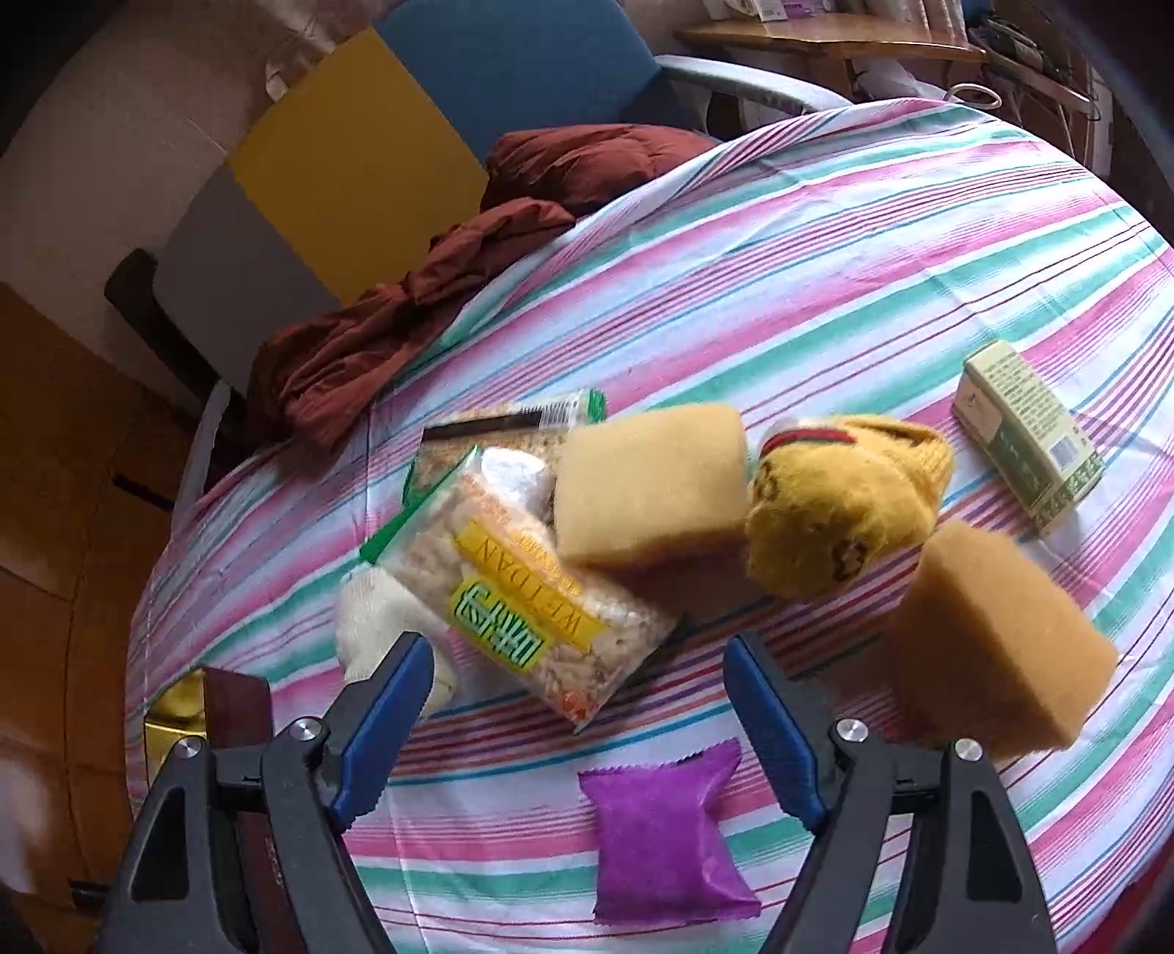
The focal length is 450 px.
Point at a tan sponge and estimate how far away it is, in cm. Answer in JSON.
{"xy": [654, 485], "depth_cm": 15.0}
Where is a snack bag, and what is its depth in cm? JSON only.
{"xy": [475, 558], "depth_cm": 15.0}
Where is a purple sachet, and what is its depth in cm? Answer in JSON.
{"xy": [666, 866], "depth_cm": 10.0}
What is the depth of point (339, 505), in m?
0.282
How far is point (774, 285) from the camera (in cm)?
20.2
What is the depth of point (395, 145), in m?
0.534
